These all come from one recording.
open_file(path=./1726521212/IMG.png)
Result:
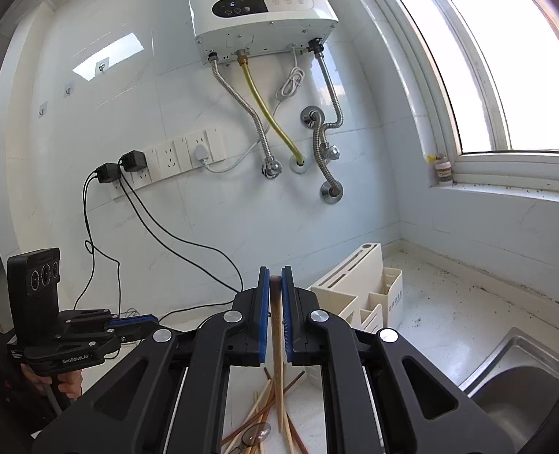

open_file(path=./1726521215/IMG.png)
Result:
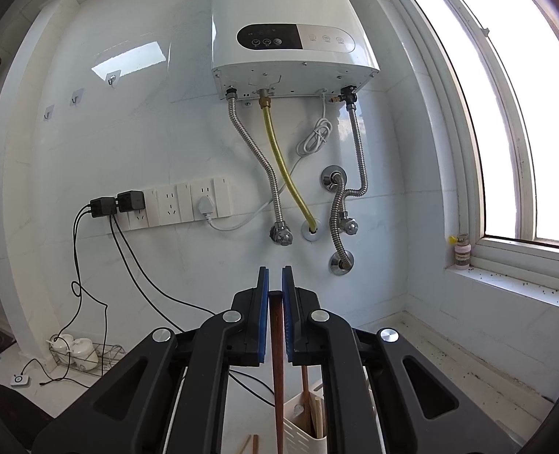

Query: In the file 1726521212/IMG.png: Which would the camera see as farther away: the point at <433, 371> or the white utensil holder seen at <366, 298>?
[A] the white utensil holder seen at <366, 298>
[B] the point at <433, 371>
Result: [A] the white utensil holder seen at <366, 298>
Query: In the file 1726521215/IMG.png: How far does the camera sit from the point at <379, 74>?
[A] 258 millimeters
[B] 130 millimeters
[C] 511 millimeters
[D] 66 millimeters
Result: [C] 511 millimeters
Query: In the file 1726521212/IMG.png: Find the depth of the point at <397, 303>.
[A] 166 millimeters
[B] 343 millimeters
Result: [B] 343 millimeters
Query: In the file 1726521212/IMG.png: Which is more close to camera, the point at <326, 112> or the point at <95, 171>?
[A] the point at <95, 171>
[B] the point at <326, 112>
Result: [A] the point at <95, 171>
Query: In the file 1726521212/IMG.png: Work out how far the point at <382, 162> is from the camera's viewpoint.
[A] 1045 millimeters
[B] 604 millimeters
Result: [B] 604 millimeters
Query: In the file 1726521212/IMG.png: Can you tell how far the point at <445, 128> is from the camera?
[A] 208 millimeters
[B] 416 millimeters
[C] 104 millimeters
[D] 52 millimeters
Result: [B] 416 millimeters
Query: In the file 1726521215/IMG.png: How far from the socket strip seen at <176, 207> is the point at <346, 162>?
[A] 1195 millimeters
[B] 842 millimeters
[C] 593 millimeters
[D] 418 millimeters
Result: [D] 418 millimeters
